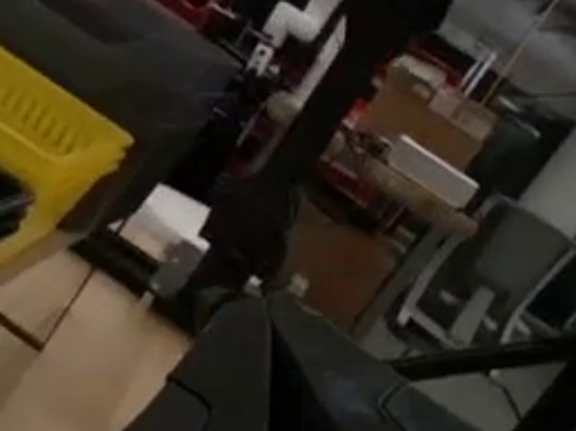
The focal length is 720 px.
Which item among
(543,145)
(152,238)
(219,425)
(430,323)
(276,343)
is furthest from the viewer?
(543,145)

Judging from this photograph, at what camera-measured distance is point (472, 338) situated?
3.492 metres

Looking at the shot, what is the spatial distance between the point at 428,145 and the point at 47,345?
2416 millimetres

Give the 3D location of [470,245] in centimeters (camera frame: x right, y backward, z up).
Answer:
(81.8, -340.8, -13.6)

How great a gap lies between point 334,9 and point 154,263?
1811mm

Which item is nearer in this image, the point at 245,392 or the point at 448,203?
the point at 245,392

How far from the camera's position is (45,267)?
708mm

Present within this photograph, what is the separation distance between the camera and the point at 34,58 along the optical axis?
1.243 ft

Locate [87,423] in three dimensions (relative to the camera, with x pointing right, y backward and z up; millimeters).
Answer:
(-152, -534, -158)

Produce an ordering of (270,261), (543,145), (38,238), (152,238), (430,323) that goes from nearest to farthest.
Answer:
(38,238) < (270,261) < (152,238) < (430,323) < (543,145)

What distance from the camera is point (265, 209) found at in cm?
75.0

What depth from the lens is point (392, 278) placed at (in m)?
2.872

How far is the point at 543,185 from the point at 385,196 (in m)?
2.881

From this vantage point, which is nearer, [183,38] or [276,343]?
[276,343]

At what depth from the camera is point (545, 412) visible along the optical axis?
0.811 metres

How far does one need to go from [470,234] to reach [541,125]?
2.828m

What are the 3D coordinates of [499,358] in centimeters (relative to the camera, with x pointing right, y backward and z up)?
(22.2, -79.9, -15.3)

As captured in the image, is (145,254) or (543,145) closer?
(145,254)

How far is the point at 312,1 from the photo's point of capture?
98.64 inches

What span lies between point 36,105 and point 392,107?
102.44 inches

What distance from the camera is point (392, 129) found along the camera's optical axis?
284.9cm

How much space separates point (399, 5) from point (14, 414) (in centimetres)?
49.3

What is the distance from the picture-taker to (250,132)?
2.831 metres
